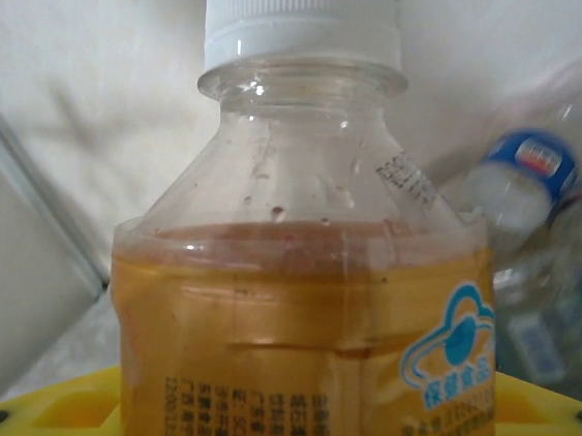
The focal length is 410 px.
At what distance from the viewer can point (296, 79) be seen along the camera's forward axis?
3.03 inches

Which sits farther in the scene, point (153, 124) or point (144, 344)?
point (153, 124)

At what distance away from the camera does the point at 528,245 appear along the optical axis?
24.3cm

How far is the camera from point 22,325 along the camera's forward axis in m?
0.76

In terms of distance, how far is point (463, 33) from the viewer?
30.4 cm

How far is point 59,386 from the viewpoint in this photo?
0.236ft

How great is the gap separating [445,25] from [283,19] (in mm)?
282

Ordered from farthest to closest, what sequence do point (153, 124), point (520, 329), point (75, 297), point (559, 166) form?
point (75, 297)
point (153, 124)
point (559, 166)
point (520, 329)

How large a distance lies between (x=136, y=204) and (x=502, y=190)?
550 mm

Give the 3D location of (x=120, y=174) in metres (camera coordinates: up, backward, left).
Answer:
(0.067, -0.617, 0.260)

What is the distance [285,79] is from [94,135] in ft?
1.93

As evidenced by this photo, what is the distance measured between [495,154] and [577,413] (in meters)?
0.24

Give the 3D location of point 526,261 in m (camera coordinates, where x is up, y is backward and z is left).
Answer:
(-0.025, -0.228, -0.132)

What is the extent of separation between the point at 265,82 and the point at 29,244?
0.85 m

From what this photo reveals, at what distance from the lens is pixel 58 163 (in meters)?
0.68

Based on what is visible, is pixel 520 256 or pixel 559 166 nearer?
pixel 520 256

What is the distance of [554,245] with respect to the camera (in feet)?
0.78

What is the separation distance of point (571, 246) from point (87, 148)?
2.029ft

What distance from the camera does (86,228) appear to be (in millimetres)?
795

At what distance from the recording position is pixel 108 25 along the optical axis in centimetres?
44.2

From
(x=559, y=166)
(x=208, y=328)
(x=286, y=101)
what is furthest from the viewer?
(x=559, y=166)

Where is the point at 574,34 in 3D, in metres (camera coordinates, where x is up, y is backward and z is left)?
(0.127, -0.278, -0.195)

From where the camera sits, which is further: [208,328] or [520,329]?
[520,329]
